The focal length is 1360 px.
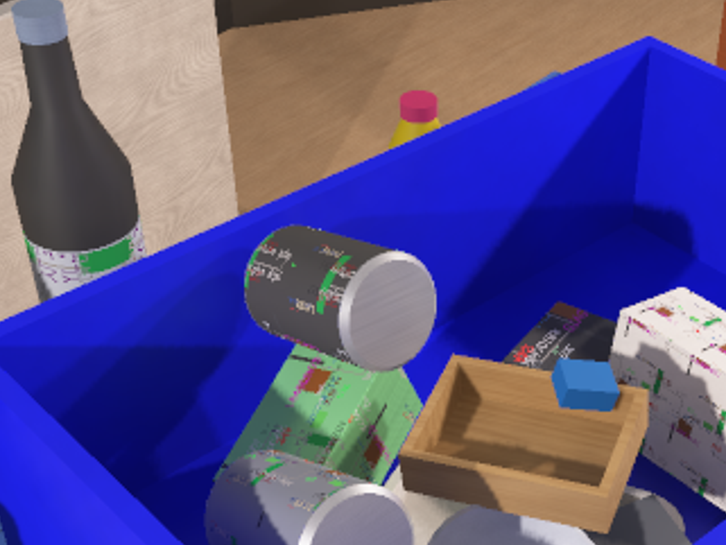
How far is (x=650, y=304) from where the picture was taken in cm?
92.1

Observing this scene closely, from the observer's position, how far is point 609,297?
109.3 cm

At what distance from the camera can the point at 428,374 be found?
3.355ft

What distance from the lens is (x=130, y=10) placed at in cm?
202.0

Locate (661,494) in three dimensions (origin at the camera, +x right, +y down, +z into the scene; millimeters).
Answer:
(204, 151, 909)

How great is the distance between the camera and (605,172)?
1121 mm

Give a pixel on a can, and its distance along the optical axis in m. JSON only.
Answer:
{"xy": [342, 297], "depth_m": 0.798}

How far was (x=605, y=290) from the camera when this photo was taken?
1.100 m

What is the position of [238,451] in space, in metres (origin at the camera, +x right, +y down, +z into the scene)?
(-0.077, 0.113, 0.863)

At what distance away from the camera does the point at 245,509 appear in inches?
29.20

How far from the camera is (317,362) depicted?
89.0 centimetres
